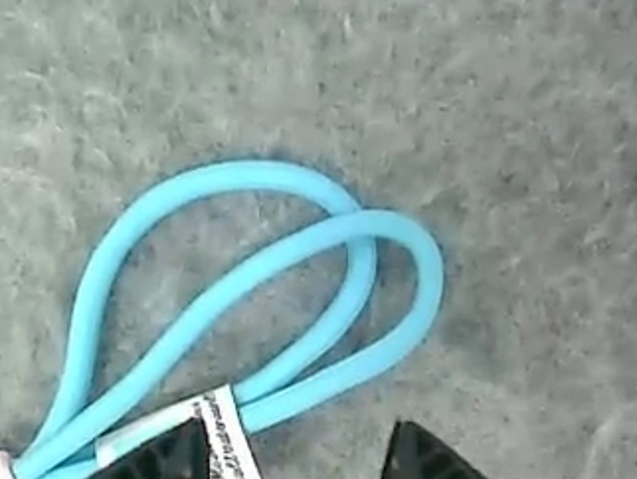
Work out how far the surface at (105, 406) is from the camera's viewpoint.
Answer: 0.176 m
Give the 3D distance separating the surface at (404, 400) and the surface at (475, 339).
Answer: 0.020 m
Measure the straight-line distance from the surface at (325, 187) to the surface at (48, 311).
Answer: 0.063 m
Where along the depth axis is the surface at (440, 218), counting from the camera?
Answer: 0.187 m
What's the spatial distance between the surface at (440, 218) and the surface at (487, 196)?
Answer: 0.011 m
